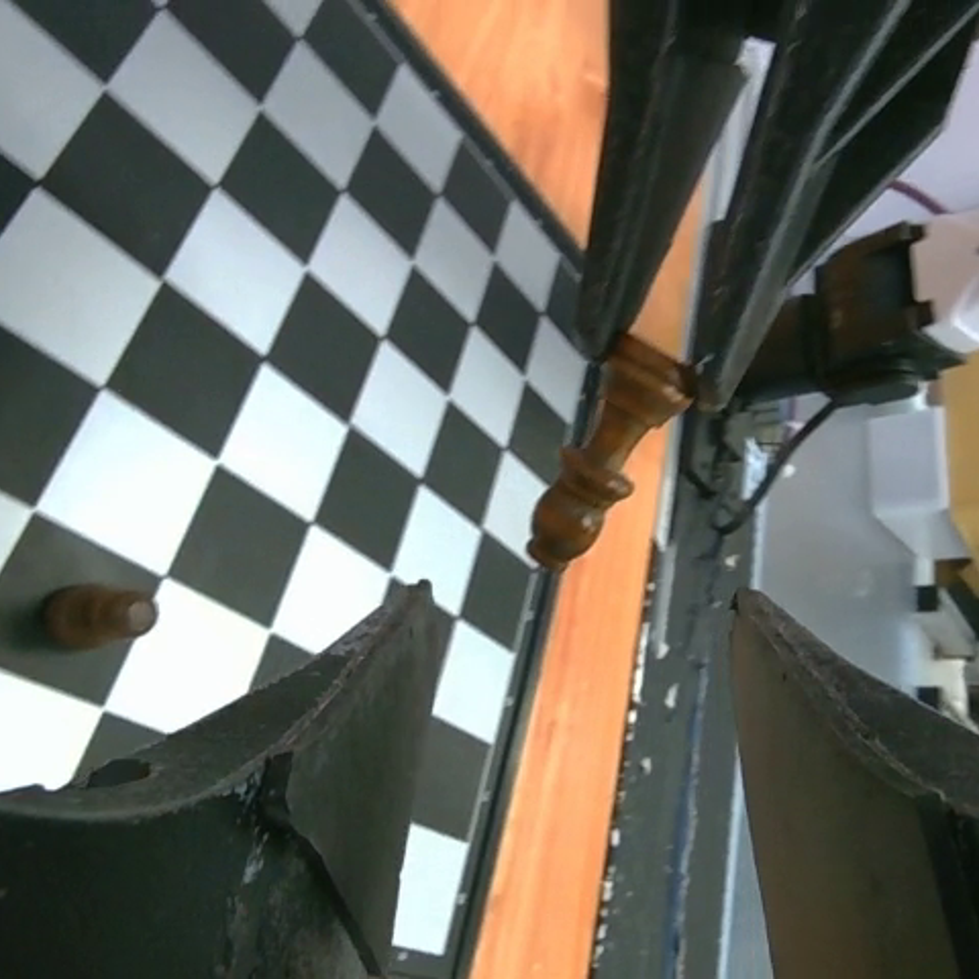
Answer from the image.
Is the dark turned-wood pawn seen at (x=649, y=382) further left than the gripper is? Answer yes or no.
no
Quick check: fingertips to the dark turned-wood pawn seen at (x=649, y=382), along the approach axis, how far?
2.4 cm
